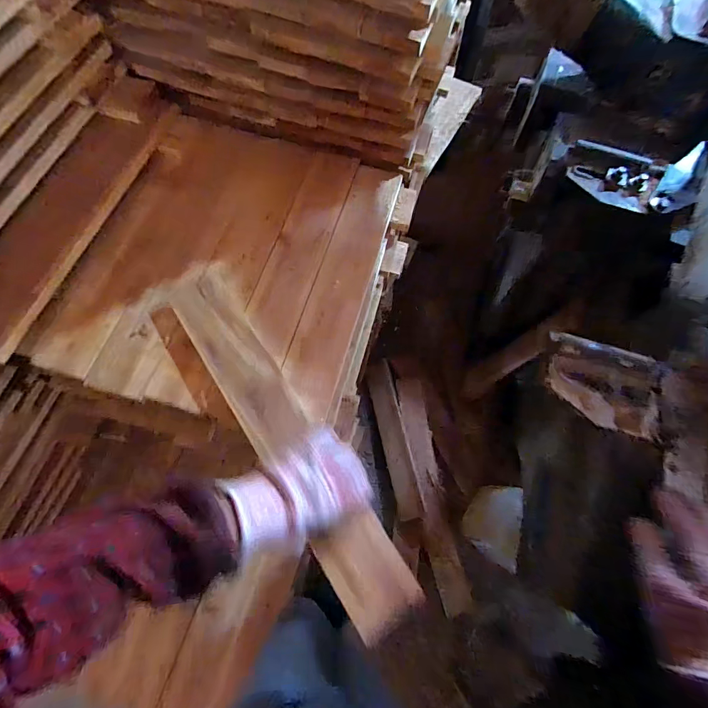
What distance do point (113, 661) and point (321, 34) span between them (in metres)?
1.116

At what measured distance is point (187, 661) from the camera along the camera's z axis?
0.751 meters

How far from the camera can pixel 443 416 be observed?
4.520 ft

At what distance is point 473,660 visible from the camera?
109.5cm

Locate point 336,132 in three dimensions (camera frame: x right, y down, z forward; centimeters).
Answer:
(-2.9, -36.4, 66.0)

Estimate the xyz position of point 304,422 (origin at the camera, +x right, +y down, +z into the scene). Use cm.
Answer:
(-6.2, 8.8, 51.4)

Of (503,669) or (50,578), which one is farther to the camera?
(503,669)

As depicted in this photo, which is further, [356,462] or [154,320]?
[154,320]

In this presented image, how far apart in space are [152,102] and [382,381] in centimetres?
93.2

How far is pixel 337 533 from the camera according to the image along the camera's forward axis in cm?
46.6

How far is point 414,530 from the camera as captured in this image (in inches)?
46.69

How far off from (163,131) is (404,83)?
41.9 cm

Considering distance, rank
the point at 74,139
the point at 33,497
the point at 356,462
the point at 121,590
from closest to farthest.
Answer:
the point at 121,590, the point at 356,462, the point at 74,139, the point at 33,497

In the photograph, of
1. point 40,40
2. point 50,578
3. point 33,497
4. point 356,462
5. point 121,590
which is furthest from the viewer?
point 33,497

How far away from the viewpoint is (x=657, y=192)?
66.1cm

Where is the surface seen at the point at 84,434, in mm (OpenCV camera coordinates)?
(-540, 161, 823)

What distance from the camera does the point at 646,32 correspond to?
0.653 metres

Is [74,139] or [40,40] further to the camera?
[74,139]

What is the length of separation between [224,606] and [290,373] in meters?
0.554

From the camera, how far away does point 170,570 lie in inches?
13.03

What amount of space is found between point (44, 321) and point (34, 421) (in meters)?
0.234

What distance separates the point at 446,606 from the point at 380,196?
1135mm

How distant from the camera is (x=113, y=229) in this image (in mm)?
632
